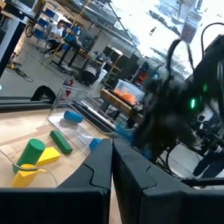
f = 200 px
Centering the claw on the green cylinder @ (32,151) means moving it 0.11 meters left and 0.11 meters down.
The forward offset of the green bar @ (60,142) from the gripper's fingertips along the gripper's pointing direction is 0.34 meters.
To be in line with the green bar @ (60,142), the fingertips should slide 0.09 meters left.
